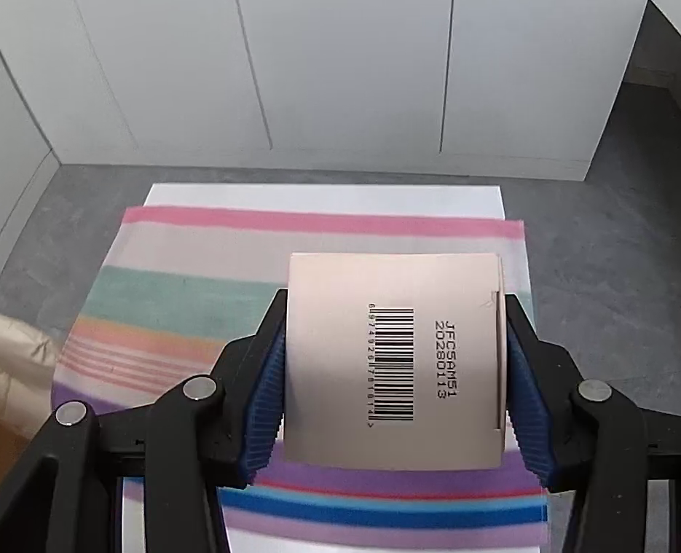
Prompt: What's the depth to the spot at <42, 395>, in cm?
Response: Around 54.5 cm

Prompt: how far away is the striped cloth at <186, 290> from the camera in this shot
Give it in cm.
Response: Around 57.8 cm

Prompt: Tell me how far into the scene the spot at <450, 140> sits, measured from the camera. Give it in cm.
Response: Around 110.9 cm

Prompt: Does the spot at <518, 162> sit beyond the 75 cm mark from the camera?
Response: Yep

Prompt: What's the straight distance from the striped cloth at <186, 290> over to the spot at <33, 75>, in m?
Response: Around 1.115 m

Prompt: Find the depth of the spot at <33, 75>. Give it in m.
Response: Around 1.080 m

